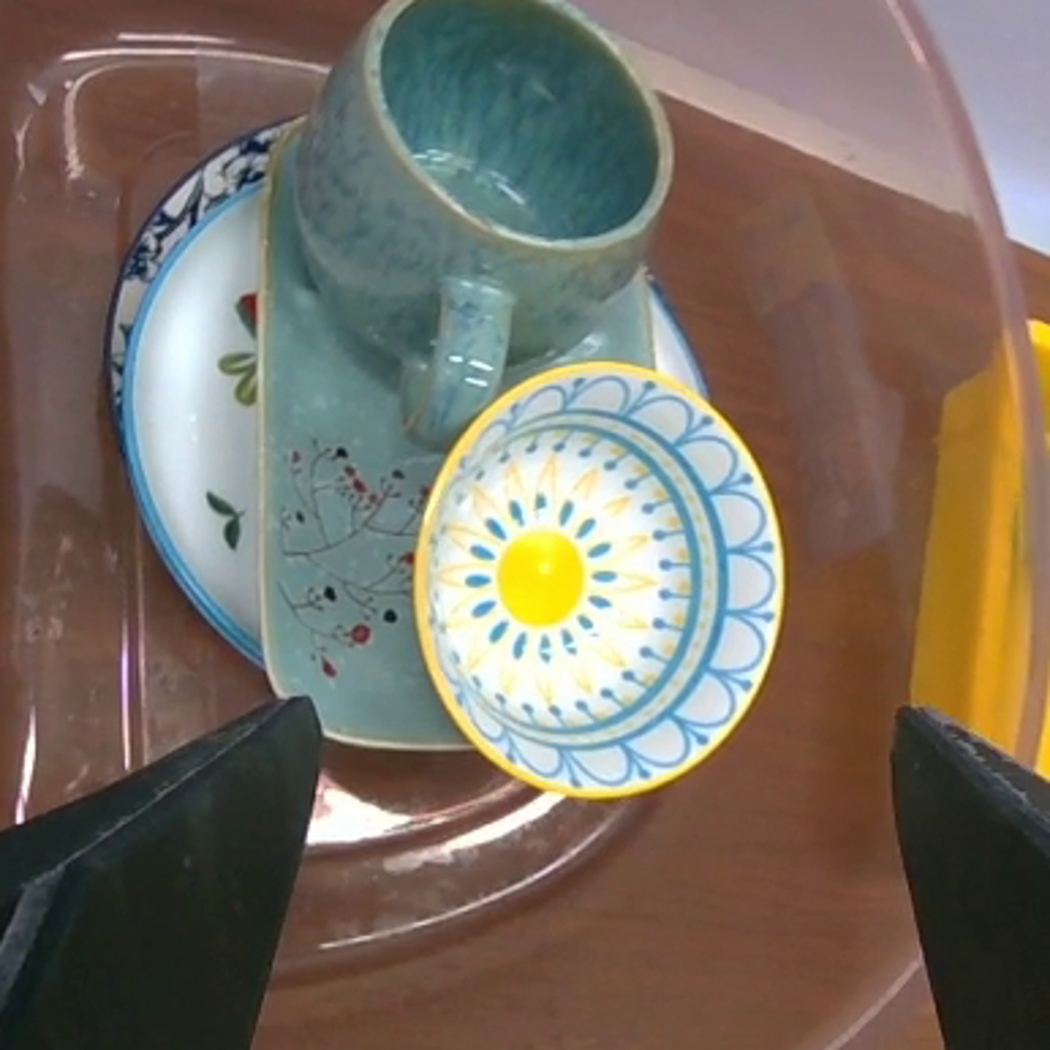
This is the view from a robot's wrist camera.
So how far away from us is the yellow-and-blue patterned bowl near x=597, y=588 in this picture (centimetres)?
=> approx. 34.7 centimetres
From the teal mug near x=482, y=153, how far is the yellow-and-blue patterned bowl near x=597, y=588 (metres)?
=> approx. 0.153 metres
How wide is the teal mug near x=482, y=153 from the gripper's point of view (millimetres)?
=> approx. 116 millimetres
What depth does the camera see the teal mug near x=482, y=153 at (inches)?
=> approx. 14.1 inches
